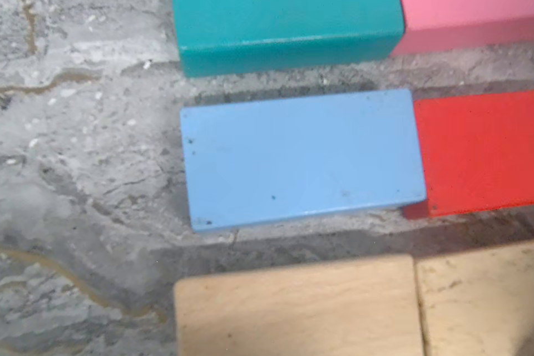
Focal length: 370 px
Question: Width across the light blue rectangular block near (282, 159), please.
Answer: 28 mm.

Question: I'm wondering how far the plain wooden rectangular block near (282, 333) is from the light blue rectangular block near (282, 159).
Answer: 39 mm.

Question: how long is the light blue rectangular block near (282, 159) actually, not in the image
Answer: 59 mm.

